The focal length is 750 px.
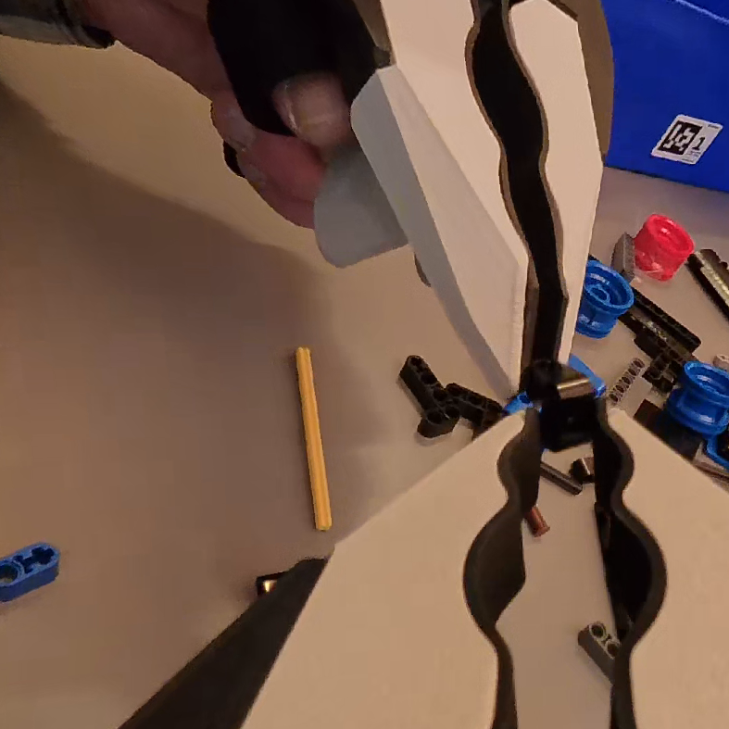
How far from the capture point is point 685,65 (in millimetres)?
404

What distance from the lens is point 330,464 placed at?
25.2cm

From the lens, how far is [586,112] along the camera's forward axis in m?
0.184

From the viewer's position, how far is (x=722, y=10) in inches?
23.10

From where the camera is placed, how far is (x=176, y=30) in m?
0.246

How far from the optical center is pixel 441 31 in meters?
0.165

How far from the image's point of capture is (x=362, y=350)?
29.2 cm
